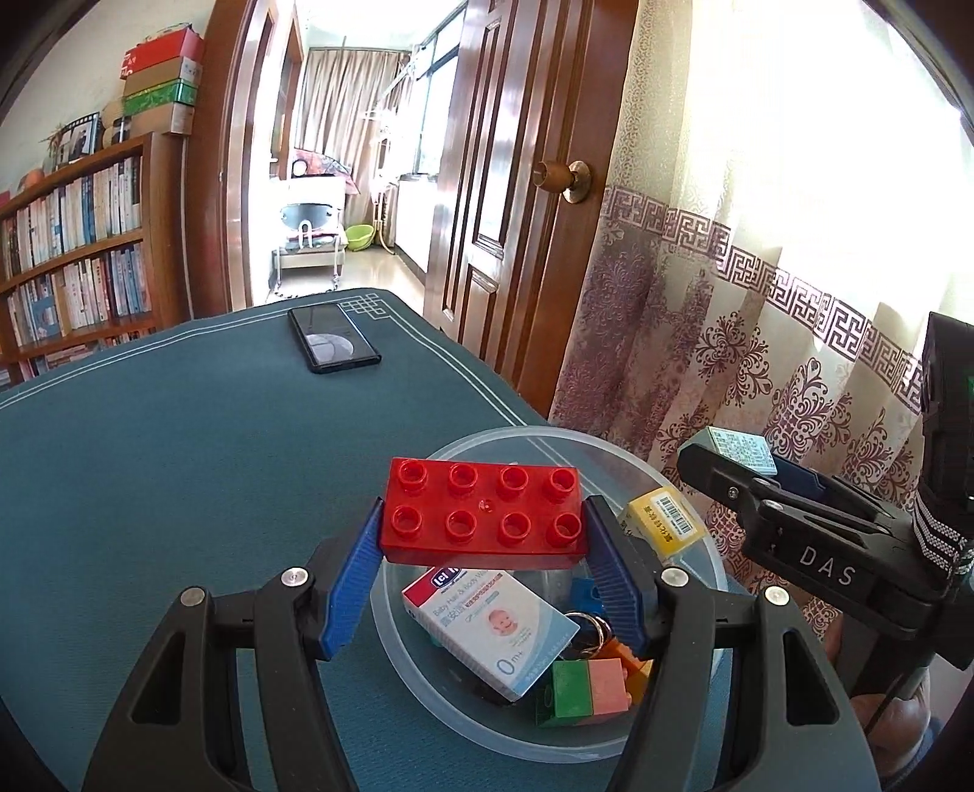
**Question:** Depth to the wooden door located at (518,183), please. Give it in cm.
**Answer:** That's 66.1 cm.

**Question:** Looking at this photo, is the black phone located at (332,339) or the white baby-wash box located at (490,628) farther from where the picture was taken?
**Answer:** the black phone

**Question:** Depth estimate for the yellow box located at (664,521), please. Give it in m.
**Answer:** It's about 0.200 m away.

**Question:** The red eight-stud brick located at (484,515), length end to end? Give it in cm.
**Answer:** Looks like 6.0 cm.

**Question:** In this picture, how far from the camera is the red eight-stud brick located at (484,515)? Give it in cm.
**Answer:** Roughly 10.7 cm from the viewpoint.

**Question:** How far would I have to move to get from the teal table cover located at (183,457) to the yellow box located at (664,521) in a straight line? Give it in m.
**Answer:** It's about 0.354 m.

